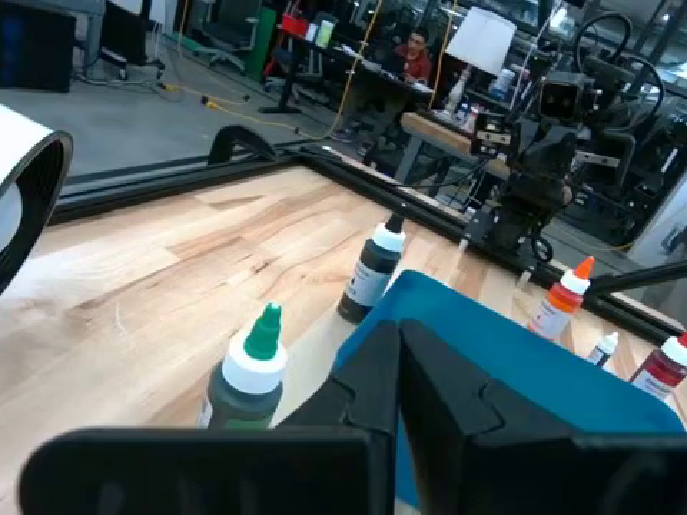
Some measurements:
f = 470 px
Which would survive longer if the image were gradually cropped from the left: the green-tipped bottle @ (x=245, y=384) or the small dark bottle @ (x=381, y=252)?
a) the green-tipped bottle
b) the small dark bottle
Answer: b) the small dark bottle
If the small dark bottle @ (x=381, y=252) tows the green-tipped bottle @ (x=245, y=384) behind it, which way is the pair heading in the image, right or left?
a) left
b) right
Answer: b) right
